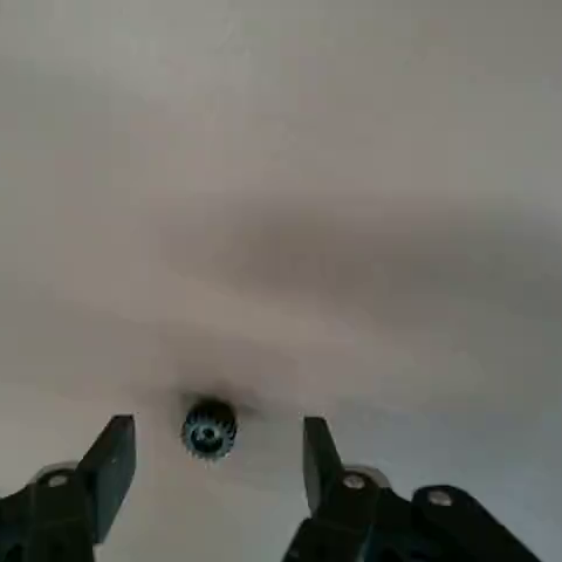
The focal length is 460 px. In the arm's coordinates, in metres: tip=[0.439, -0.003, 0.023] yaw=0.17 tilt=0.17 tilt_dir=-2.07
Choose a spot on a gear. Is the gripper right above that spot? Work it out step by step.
Gear: at (210, 427)
Going straight down, the gripper lands at: (233, 390)
Gap right in the image ≈ -0.008 m
Gap up in the image ≈ -0.013 m
Image right, in the arm's axes = (cos(yaw), sin(yaw)) = (cos(0.17), sin(0.17)) = (0.986, 0.169)
Image up, in the arm's axes = (-sin(yaw), cos(yaw)) = (-0.169, 0.986)
Move = gap right × image right + gap up × image up = -0.008 × (0.986, 0.169) + (-0.013) × (-0.169, 0.986) = (-0.006, -0.014) m
New position = tip + move = (0.439, -0.003) + (-0.006, -0.014) = (0.433, -0.017) m
Distance to move = √((-0.006)² + (-0.014)²) = 0.015 m
Lined up (within 0.02 m)? 0.015 < 0.02, so yes
